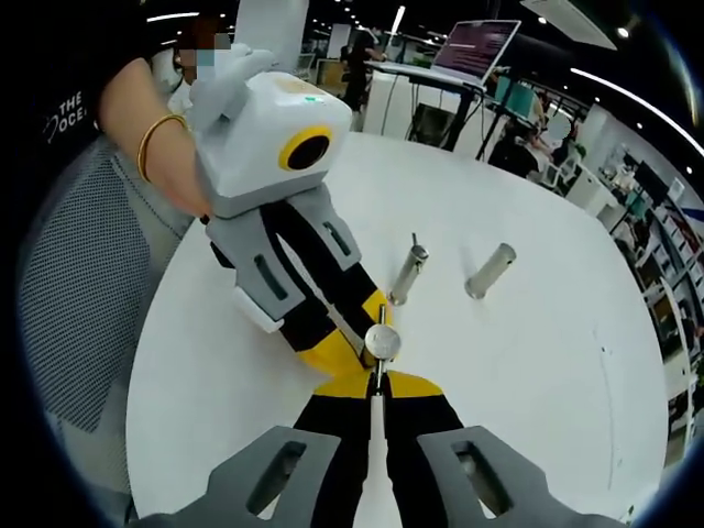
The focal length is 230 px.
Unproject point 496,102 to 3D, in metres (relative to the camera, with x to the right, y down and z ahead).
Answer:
(0.962, -1.230, 1.192)

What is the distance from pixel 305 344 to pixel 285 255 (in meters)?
0.05

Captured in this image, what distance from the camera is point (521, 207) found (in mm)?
382

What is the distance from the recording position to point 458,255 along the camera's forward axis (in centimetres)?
25.6

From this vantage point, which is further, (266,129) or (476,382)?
(476,382)

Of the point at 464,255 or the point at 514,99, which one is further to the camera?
the point at 514,99

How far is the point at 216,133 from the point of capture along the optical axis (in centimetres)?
7.6

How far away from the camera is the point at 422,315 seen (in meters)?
0.20

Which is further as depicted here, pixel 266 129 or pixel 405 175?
pixel 405 175

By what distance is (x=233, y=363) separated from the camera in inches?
5.72

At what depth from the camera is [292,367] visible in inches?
6.08

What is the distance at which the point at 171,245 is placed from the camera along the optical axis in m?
0.21

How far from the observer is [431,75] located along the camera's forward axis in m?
0.35

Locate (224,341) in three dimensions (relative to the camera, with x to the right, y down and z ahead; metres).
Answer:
(-0.112, 0.057, 0.154)

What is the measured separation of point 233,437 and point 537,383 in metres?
0.27

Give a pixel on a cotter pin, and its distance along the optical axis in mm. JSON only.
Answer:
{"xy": [380, 380], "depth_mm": 115}

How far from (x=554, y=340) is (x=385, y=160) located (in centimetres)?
37.6

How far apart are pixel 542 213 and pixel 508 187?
99mm
